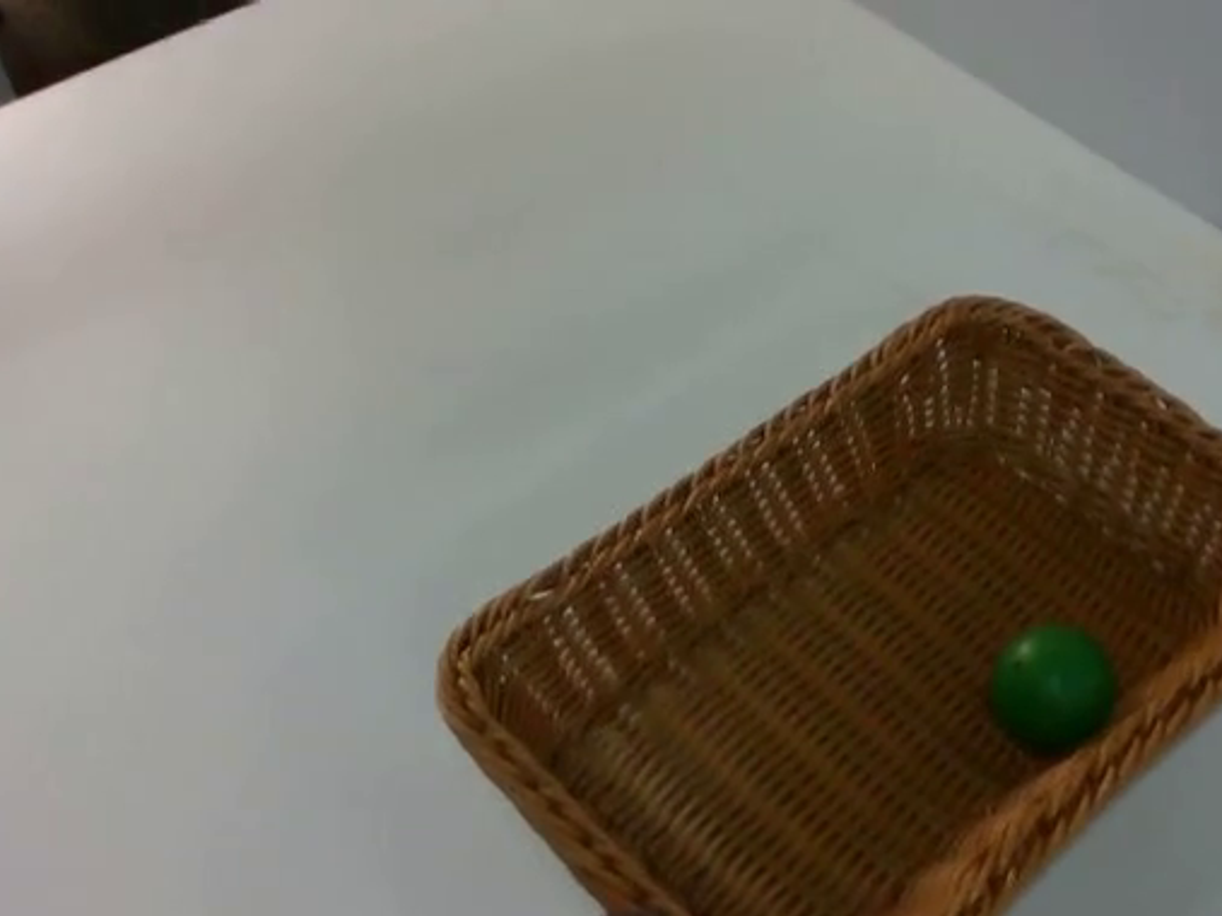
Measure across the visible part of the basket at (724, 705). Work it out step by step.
Physical size ≈ 18.9 cm
Opposite edges: (720, 456), (1081, 829)
Size in pixels = sqrt((1081 - 720)^2 + (829 - 456)^2) = 519 px
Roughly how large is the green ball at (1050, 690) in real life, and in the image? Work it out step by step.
Physical size ≈ 4.5 cm
Opposite edges: (1008, 733), (1098, 643)
Size in pixels = sqrt((1098 - 1008)^2 + (733 - 643)^2) = 127 px
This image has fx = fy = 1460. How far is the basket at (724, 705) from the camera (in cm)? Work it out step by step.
Distance from the camera = focal length * physical size / size in pixels = 1460 * 18.9 / 519 = 53.2 cm
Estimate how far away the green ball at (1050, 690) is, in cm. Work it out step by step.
Distance from the camera = focal length * physical size / size in pixels = 1460 * 4.5 / 127 = 51.7 cm
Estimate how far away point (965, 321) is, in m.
0.596
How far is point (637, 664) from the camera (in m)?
0.548
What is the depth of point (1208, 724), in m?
0.561
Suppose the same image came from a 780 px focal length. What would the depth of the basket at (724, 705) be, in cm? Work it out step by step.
Distance from the camera = focal length * physical size / size in pixels = 780 * 18.9 / 519 = 28.4 cm
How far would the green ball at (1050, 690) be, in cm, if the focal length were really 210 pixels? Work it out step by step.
Distance from the camera = focal length * physical size / size in pixels = 210 * 4.5 / 127 = 7.4 cm
